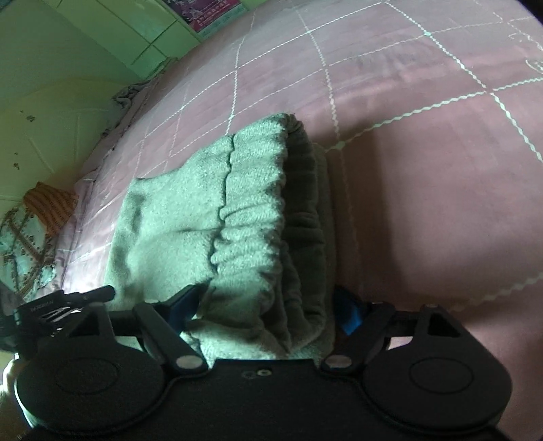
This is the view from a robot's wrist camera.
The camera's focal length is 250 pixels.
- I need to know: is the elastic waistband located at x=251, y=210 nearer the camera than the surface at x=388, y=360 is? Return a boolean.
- false
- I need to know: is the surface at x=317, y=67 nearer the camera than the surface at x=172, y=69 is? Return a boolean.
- true
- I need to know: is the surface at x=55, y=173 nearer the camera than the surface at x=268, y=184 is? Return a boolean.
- false
